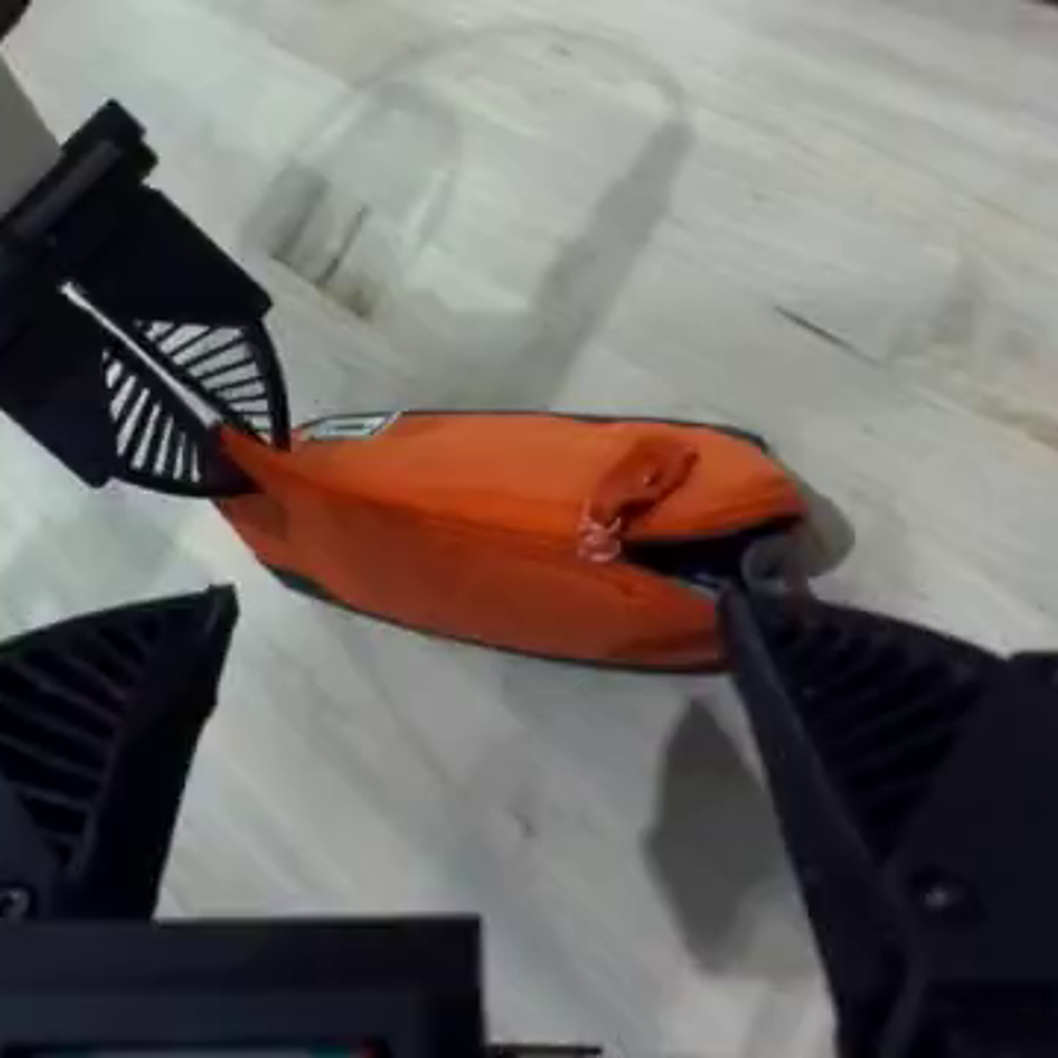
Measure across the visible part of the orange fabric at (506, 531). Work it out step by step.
Physical size ~ 7.9 cm
Endpoints: (498, 644), (515, 415)
Apparent size = sqrt((515 - 498)**2 + (644 - 415)**2) = 230 px
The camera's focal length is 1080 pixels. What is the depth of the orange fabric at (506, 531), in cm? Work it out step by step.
Distance from the camera = focal length * physical size / apparent size = 1080 * 7.9 / 230 = 37.1 cm
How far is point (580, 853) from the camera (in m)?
0.389
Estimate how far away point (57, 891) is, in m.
0.111
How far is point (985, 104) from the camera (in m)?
0.379
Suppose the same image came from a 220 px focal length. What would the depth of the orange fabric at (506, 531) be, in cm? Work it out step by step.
Distance from the camera = focal length * physical size / apparent size = 220 * 7.9 / 230 = 7.6 cm
